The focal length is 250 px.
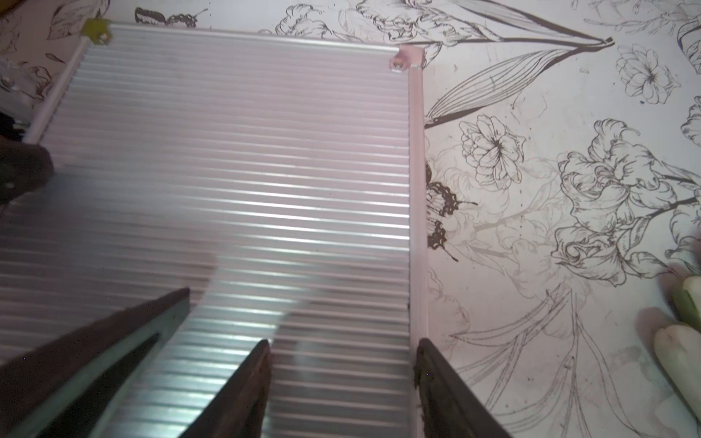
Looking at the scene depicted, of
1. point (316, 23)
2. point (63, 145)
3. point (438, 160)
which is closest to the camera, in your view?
point (63, 145)

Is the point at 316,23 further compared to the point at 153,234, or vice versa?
the point at 316,23

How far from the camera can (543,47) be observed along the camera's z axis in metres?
0.240

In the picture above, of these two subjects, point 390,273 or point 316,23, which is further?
point 316,23

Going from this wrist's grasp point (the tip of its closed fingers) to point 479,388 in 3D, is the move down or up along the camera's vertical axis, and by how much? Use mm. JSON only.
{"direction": "down", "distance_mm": 52}

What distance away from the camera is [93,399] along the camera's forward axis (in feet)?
0.244

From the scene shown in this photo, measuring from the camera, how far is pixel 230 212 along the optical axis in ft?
0.385

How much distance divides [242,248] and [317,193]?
42mm

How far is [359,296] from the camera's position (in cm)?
10.8

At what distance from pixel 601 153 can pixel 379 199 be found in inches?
8.72

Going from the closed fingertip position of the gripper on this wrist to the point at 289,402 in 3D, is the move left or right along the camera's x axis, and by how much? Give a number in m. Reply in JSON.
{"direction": "left", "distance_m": 0.022}

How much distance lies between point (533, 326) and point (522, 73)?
0.209 meters

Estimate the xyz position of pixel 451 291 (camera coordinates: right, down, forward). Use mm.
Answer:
(75, 50, 172)

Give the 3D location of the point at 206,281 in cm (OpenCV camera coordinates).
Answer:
(-6.1, 2.7, 10.8)

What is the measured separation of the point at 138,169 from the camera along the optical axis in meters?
0.123

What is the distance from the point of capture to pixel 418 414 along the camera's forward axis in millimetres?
96

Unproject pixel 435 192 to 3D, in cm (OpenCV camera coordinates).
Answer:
(7.2, -1.6, 19.3)

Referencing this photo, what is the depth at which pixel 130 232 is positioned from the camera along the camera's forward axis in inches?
4.46

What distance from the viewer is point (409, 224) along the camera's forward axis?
11.9cm

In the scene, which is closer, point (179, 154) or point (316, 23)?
point (179, 154)

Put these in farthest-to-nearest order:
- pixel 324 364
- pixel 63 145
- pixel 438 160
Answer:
pixel 438 160 → pixel 63 145 → pixel 324 364

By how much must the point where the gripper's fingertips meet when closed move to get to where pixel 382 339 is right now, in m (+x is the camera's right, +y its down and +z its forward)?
(0.016, -0.002, 0.008)

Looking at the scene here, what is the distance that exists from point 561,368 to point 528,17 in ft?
0.986

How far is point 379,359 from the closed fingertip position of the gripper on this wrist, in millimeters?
16

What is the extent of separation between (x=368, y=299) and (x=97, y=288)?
0.117m

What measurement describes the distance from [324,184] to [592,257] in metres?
0.206

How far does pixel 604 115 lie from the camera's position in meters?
0.219
